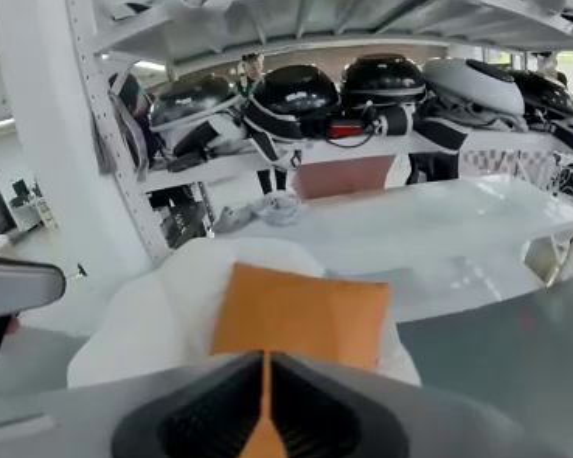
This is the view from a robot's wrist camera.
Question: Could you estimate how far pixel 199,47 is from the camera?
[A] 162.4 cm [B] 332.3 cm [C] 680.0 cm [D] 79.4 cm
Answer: D

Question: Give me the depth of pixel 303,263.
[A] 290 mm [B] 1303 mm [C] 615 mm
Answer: C

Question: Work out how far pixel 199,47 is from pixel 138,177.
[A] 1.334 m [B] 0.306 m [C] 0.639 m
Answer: C

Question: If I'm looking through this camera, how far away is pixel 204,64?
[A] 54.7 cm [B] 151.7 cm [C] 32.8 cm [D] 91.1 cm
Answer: D

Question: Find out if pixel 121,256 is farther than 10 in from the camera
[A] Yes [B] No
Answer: A

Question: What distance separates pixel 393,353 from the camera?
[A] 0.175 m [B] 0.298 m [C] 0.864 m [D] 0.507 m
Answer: D

